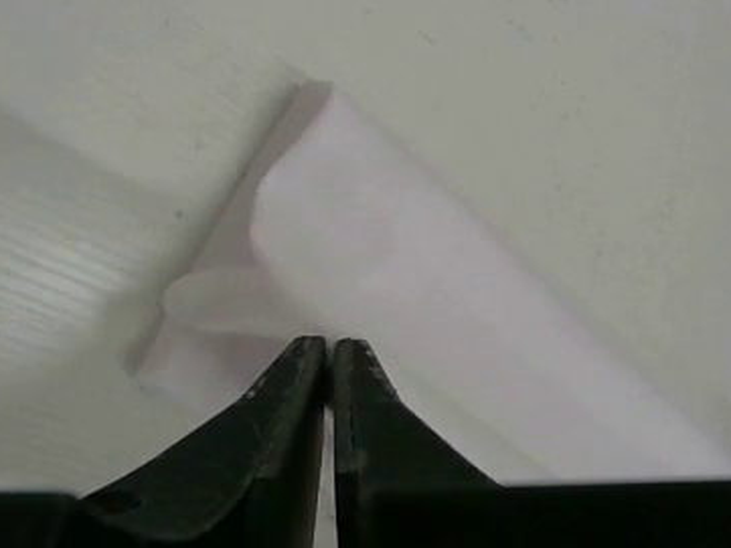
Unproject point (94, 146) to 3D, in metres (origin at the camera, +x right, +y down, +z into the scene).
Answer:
(-0.080, -0.038, 0.231)

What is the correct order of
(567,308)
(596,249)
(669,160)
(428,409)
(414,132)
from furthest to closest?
(669,160) → (596,249) → (567,308) → (414,132) → (428,409)

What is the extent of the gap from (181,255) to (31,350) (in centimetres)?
5.4

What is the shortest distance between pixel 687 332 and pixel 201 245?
0.988 ft

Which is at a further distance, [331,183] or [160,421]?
[331,183]

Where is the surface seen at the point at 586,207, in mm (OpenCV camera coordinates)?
(109, -33, 390)

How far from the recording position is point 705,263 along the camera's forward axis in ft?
1.513

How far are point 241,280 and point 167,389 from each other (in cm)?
4.1

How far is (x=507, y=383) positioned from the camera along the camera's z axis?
32.3 centimetres

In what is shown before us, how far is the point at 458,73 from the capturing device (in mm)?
340

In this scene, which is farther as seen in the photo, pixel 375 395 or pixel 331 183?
pixel 331 183

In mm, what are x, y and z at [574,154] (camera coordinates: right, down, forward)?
(102, -59, 389)

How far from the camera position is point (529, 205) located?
0.361m

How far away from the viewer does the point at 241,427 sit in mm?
97

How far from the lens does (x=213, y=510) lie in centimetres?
7.1

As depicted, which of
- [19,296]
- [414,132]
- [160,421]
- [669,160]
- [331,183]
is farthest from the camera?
[669,160]

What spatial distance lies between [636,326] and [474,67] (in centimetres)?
16.0

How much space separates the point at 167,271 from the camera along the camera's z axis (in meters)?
0.241

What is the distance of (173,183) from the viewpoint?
24.6 centimetres

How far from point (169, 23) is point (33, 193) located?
74 mm

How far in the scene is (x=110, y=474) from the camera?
22.3 cm

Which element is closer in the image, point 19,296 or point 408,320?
point 19,296

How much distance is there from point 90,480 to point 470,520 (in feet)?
0.684
